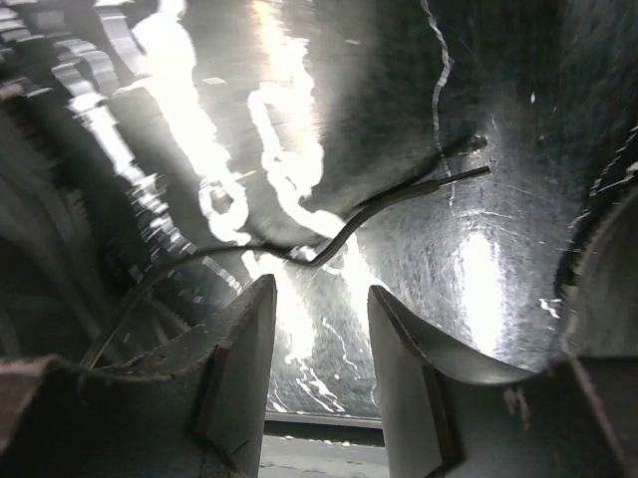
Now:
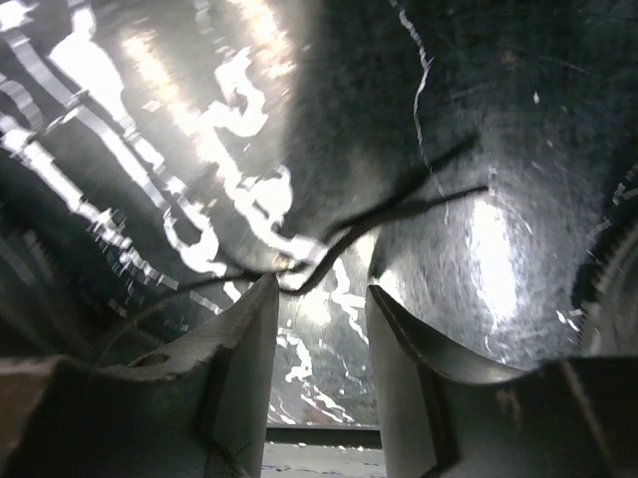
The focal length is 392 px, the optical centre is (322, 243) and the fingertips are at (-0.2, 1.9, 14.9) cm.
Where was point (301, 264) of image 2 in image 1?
[318, 237]
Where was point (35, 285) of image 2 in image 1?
[70, 241]
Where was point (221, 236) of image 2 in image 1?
[251, 206]
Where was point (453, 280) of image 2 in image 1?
[452, 262]
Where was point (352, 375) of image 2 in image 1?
[349, 359]
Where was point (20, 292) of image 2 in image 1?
[57, 245]
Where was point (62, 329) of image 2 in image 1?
[88, 287]
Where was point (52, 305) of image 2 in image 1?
[83, 262]
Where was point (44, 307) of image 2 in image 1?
[76, 263]
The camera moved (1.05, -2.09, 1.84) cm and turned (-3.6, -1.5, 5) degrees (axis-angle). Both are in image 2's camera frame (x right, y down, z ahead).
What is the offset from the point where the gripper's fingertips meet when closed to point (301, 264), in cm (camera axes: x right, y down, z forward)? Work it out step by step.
Same point in image 1: (318, 237)
Lens distortion: small
Without the rotation = (318, 237) rotated by (3.6, 1.5, -5) degrees = (327, 212)
Disparity in y = 212 - 264 = -52 px
Pixels from centre = 212 - 243 = -31 px
Depth = (focal length * move down - pixels from centre * move ahead) / disparity = (392 * (-2.09) - (-31) * 1.84) / (-52) = (-819.28 - (-57.04)) / (-52) = -762.24 / (-52) = 14.7 cm
Right of the camera = (x - centre x) * depth / focal length = (301 - 322) * 14.7 / 392 = -0.8 cm
Down from the camera = (y - centre y) * depth / focal length = (264 - 243) * 14.7 / 392 = 0.8 cm
From the fingertips = (right, down, depth) - fingertips = (-0.8, 0.8, 14.7) - (-0.2, 1.9, 14.9) = (-0.6, -1.1, -0.2) cm
Is that point where the fingertips would close? maybe
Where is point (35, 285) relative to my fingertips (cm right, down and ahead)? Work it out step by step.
Same point in image 1: (70, 241)
Lens distortion: small
Without the rotation = (70, 241) rotated by (3.6, 1.5, -5) degrees = (84, 238)
Disparity in x = 84 - 35 = 49 px
Pixels from centre = 84 - 322 = -238 px
Depth = (focal length * move right - pixels from centre * move ahead) / disparity = (392 * 1.05 - (-238) * 1.84) / 49 = (411.6 - (-437.92)) / 49 = 849.52 / 49 = 17.3 cm
Right of the camera ≈ -12.9 cm
Down from the camera ≈ 1.9 cm
From the fingertips = (right, down, depth) - fingertips = (-12.9, 1.9, 17.3) - (-0.2, 1.9, 14.9) = (-12.7, 0.0, 2.4) cm
Is that point where the fingertips would close? no
